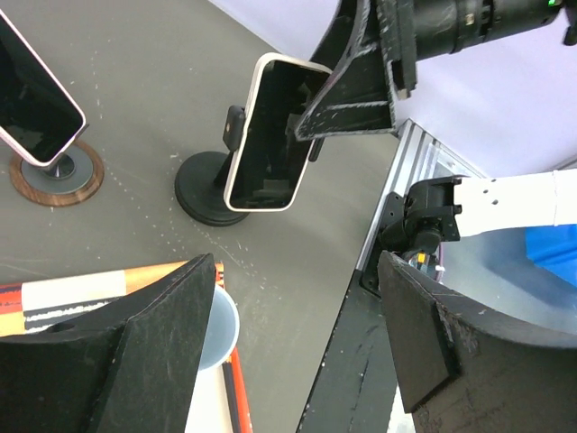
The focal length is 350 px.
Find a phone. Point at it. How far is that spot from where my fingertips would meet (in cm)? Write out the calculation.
Where the fingertips would meet: at (295, 262), depth ≈ 14.9 cm
Phone: at (269, 161), depth ≈ 33.4 cm
Ahead = object depth − fingertip depth = 33.4 − 14.9 = 18.5 cm
Right of the fingertips ≈ -2.4 cm
Down from the fingertips ≈ -7.1 cm
Straight-line distance = √(ahead² + right² + down²) = √(18.5² + (-2.4)² + (-7.1)²) = 20.0 cm
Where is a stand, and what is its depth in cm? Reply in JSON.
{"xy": [67, 184], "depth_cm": 40.5}
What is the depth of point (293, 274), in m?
0.49
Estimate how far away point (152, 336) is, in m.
0.09
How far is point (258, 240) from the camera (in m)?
0.49
